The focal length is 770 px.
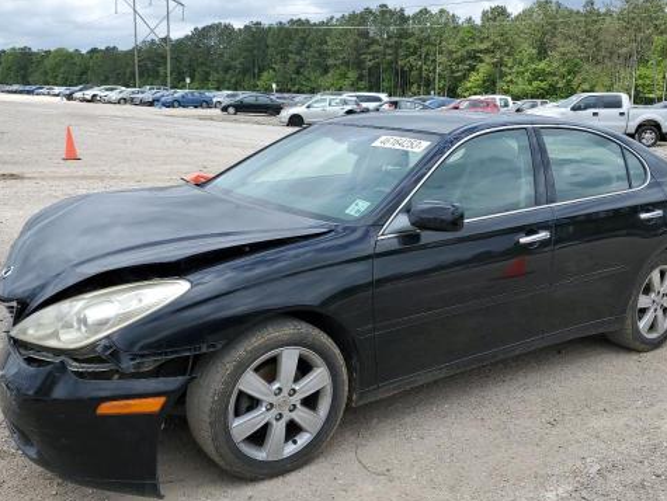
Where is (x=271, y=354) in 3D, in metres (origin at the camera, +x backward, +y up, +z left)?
(-3.21, -0.43, 0.26)

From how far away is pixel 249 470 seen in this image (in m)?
3.26

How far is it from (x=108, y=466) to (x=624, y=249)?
10.5ft

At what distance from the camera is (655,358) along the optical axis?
4.91 meters

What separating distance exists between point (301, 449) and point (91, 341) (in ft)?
3.48

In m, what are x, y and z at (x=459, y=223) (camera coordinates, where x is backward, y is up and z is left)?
(-3.62, 0.13, -0.59)

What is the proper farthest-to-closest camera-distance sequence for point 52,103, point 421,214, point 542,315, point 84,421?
point 52,103
point 542,315
point 421,214
point 84,421

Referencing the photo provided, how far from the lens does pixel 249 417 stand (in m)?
3.22

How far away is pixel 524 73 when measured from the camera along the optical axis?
7302 cm

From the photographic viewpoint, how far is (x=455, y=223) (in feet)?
11.8

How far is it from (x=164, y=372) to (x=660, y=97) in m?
74.4

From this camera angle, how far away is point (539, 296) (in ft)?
13.8

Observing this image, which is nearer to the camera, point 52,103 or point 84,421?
point 84,421

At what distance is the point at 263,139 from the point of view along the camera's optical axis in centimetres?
2560

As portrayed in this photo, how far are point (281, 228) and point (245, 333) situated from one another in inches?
23.6

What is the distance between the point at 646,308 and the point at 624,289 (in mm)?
365

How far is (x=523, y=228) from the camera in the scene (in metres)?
4.10

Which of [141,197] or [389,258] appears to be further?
[141,197]

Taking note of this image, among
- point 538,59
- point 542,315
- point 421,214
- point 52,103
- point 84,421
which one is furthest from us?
point 538,59

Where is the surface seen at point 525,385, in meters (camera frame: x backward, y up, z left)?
(-4.45, -0.79, -1.12)

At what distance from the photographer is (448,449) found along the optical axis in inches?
144

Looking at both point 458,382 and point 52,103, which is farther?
point 52,103

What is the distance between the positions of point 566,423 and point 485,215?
45.9 inches
